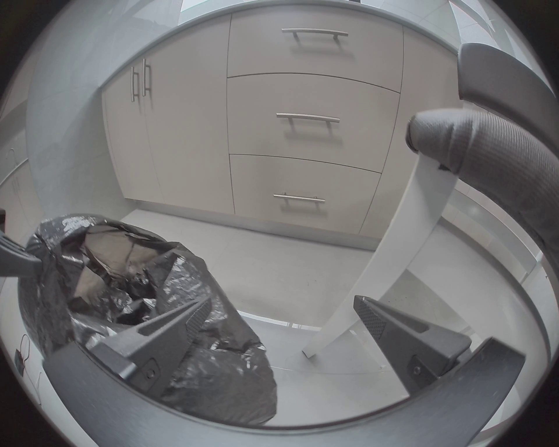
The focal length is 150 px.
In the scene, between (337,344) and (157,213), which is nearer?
(337,344)

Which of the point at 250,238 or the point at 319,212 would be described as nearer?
the point at 319,212

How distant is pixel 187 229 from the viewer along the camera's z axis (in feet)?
2.09

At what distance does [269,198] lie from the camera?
487mm

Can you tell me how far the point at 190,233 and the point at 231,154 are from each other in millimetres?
410

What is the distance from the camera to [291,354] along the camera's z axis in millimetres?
289

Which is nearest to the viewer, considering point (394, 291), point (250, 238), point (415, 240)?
point (415, 240)

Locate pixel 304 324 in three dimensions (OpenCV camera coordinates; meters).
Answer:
(0.064, 0.267, 0.353)

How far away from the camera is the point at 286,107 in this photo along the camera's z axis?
32.2 cm

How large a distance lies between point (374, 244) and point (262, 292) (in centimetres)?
48.9

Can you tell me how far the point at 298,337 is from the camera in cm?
32.6

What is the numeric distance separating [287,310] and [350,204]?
36.7 cm

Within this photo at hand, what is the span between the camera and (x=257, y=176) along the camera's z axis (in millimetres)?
450

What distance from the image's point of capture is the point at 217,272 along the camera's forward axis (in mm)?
471

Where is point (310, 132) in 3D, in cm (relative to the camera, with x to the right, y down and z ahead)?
(8.0, -23.8, 34.9)

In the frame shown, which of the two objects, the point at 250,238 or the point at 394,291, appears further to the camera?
the point at 250,238

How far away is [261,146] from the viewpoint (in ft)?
1.29

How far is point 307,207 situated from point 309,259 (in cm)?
19.7

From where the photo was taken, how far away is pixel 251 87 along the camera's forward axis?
30.2cm

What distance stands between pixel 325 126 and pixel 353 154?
0.341 feet

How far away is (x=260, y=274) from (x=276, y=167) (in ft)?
1.12

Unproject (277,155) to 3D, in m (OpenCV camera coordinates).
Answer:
(-0.006, -0.193, 0.403)

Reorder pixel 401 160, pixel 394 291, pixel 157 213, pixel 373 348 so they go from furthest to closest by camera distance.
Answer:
pixel 157 213
pixel 394 291
pixel 401 160
pixel 373 348
